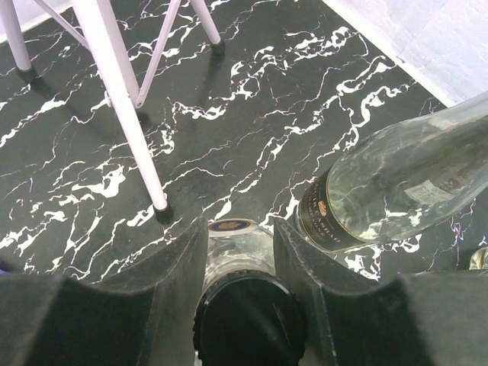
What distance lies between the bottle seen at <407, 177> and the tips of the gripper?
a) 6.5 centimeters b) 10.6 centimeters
b) 10.6 centimeters
